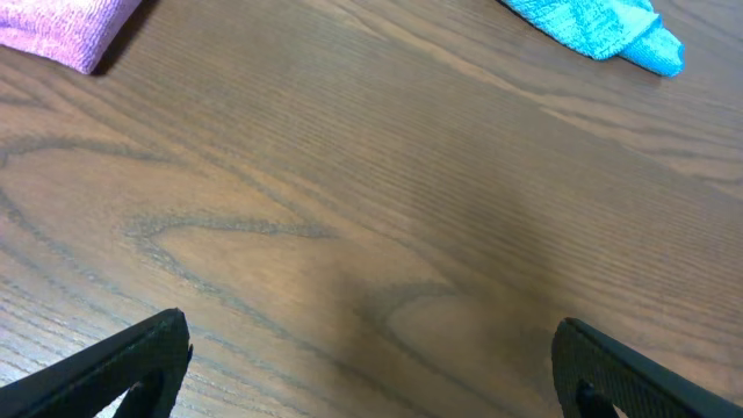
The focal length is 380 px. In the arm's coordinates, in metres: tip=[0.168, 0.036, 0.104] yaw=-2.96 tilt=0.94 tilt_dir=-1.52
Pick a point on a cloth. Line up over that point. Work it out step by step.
Cloth: at (60, 29)
Going straight down, the gripper lands at: (330, 379)
Gap right in the image ≈ -0.180 m
Gap up in the image ≈ 0.193 m
Image right, in the arm's axes = (cos(yaw), sin(yaw)) = (cos(-2.96), sin(-2.96)) = (-0.984, -0.181)
Image up, in the arm's axes = (-sin(yaw), cos(yaw)) = (0.181, -0.984)
Move = gap right × image right + gap up × image up = -0.180 × (-0.984, -0.181) + 0.193 × (0.181, -0.984) = (0.212, -0.157) m
Target = tip + move = (0.168, 0.036) + (0.212, -0.157) = (0.380, -0.121) m
Distance to move = √(0.212² + (-0.157)²) = 0.264 m
Lined up to begin with (within 0.02 m)? 0.264 ≥ 0.02, so no
